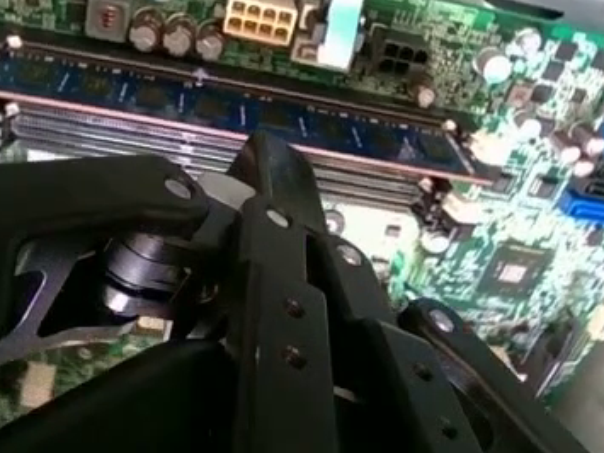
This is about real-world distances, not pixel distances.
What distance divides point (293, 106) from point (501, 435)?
0.109m

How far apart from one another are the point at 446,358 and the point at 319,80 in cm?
11.0

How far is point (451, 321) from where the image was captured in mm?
122

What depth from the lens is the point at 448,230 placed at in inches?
8.41

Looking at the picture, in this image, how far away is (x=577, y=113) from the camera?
216mm

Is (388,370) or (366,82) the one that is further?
(366,82)

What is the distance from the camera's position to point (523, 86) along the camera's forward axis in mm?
207

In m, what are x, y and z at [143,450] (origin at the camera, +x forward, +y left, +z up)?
(0.069, 0.016, -0.023)

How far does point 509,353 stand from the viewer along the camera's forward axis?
0.895ft

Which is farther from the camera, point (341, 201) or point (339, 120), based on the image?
point (341, 201)

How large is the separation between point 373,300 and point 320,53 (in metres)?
0.081

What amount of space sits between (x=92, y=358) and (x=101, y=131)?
10.0 centimetres

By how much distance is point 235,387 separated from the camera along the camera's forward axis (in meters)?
0.075

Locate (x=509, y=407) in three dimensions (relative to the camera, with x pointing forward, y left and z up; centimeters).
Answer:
(10.5, -3.1, -2.7)

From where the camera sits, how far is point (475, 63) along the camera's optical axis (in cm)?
20.2

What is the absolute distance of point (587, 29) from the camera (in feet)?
0.677

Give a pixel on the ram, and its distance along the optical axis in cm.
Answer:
(213,114), 17.0 cm

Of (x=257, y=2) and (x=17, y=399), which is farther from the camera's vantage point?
(x=17, y=399)
